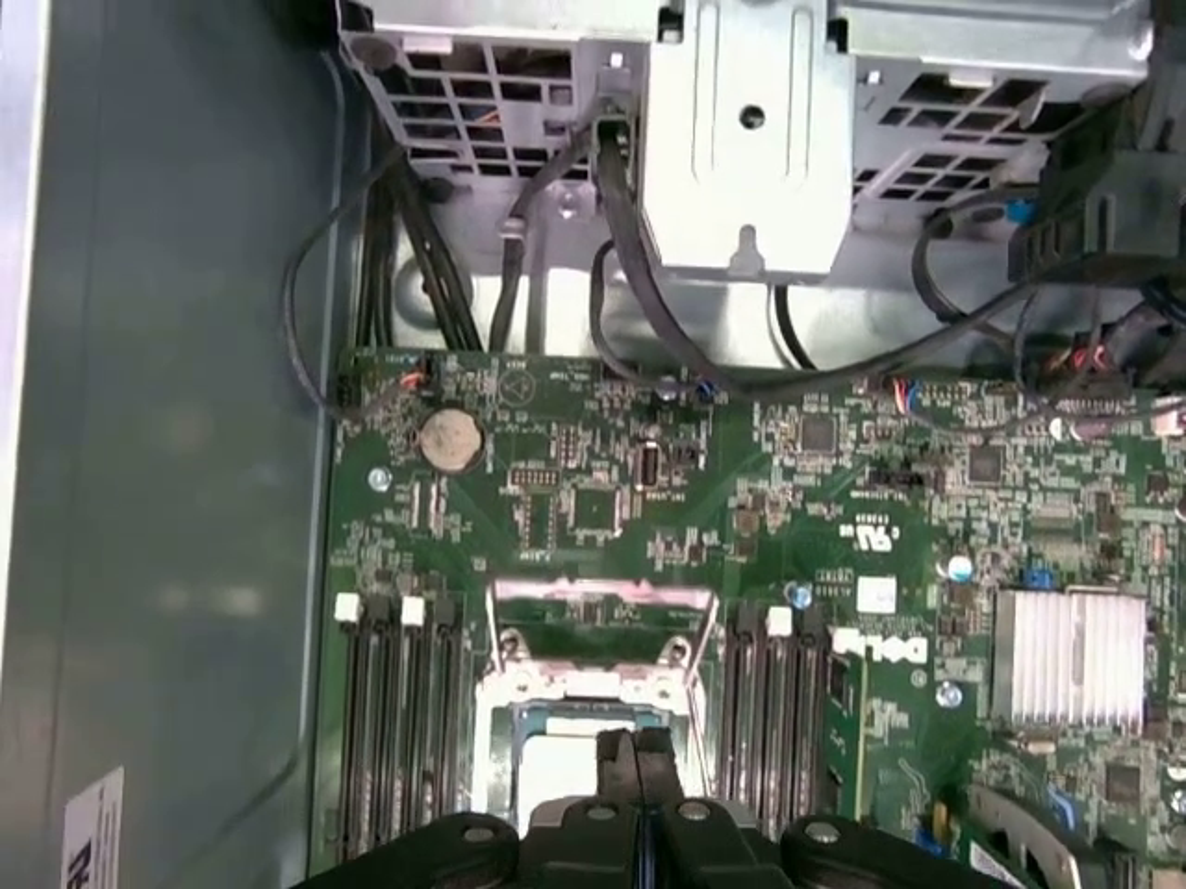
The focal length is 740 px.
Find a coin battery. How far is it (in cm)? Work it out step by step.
Location: (449, 436)
Opposite edges: (427, 415), (475, 464)
Size in the image = √((475 - 427)² + (464 - 415)²) = 69 px
True size ≈ 2.2 cm
Depth = focal length × true size / size in the image = 740 × 2.2 / 69 = 23.6 cm
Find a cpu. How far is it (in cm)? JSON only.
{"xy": [555, 751], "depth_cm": 23.6}
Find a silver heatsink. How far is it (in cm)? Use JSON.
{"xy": [1070, 660], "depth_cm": 23.5}
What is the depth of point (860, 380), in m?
0.250
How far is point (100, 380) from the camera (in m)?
0.128
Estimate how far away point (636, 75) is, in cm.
18.1
